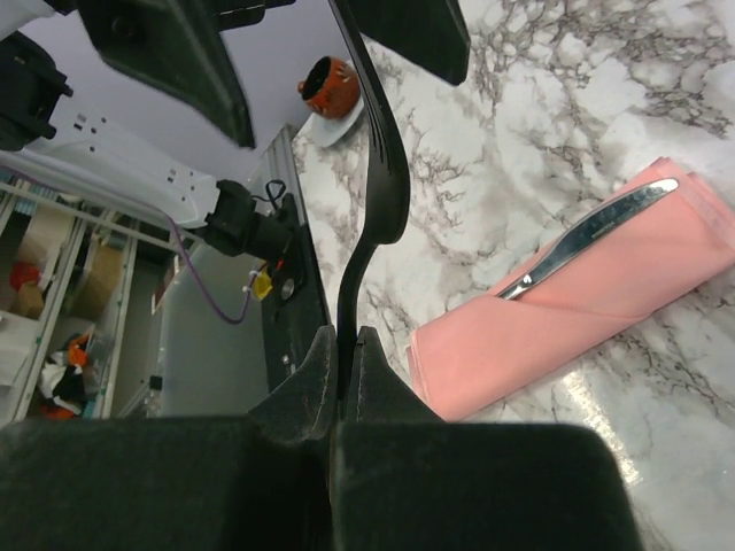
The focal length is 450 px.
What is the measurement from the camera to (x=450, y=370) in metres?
0.356

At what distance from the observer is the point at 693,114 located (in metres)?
0.297

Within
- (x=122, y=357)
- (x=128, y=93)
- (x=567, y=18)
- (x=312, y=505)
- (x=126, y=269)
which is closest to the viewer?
(x=312, y=505)

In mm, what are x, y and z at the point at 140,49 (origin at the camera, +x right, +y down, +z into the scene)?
(-72, -72, 140)

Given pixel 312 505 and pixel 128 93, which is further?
pixel 128 93

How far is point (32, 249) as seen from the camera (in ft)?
7.818

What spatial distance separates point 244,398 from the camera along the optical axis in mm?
639

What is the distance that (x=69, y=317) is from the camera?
2296 millimetres

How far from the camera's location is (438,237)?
44.6 cm

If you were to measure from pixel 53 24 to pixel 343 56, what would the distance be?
436mm

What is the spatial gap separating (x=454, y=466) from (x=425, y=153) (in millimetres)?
498

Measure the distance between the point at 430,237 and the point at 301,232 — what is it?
0.855ft

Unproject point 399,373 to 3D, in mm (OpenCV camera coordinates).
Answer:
(27, 91, 429)

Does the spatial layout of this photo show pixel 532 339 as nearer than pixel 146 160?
Yes

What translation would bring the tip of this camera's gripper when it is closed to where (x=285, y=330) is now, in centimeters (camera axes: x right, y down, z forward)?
(-10.9, 5.1, 46.1)

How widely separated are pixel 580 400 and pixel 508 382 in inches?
1.88

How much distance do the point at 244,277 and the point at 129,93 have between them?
1.191 ft

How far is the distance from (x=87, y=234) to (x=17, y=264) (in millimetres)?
382

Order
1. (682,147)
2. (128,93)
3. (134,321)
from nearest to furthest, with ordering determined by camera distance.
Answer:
(682,147), (128,93), (134,321)

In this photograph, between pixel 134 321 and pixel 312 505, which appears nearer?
pixel 312 505

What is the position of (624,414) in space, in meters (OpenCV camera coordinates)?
(0.155, 0.084, 0.273)

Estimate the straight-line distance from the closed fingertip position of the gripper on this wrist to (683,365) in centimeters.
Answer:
21.9

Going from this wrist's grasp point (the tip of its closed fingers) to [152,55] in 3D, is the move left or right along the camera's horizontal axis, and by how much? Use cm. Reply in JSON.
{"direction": "left", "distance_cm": 6.1}

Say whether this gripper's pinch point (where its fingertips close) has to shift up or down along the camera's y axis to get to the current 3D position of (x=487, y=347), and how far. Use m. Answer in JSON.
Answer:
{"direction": "down", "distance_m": 0.032}

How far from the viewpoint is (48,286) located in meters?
2.229

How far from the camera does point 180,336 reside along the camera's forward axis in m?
0.930

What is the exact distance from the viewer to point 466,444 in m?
0.033
